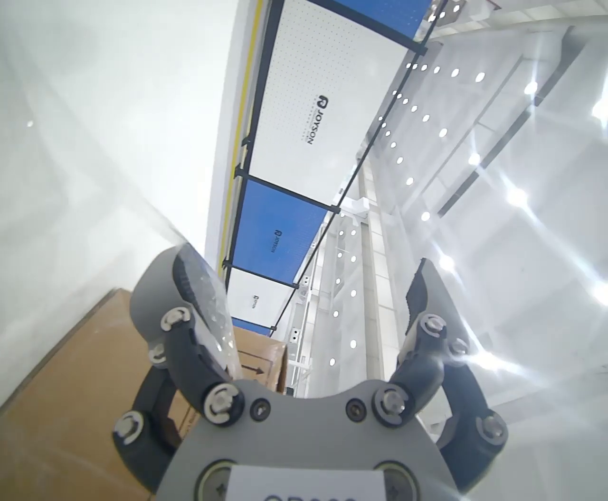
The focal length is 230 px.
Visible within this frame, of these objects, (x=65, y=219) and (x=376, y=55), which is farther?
(x=376, y=55)

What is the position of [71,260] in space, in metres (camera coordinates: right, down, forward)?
(-0.151, 0.006, 0.135)

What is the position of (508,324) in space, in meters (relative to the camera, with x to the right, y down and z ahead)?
(5.400, 2.031, 5.885)

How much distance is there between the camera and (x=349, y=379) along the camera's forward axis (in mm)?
7394

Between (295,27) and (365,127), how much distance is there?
0.872m

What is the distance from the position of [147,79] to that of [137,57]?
16 millimetres

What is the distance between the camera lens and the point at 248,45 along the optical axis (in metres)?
1.446

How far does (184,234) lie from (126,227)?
0.109 meters

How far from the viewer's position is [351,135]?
1.932 metres

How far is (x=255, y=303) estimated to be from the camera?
3.752 m

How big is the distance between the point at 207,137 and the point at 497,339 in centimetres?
829.3

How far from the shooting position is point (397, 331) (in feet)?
24.926

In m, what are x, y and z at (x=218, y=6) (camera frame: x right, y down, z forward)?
(-0.077, -0.201, 0.172)

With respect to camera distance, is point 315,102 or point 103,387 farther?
point 315,102

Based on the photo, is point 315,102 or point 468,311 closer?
point 315,102

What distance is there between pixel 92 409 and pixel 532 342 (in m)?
8.065

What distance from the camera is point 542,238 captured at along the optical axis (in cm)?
566.8

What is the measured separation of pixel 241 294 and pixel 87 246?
3729 millimetres

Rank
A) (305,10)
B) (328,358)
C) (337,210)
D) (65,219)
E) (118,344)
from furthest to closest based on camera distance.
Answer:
(328,358) > (337,210) > (305,10) > (118,344) > (65,219)

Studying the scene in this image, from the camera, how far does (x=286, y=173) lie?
2.269 metres

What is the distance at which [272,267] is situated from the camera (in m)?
3.155

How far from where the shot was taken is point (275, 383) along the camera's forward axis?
7.62 inches

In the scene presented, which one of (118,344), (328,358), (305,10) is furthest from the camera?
(328,358)
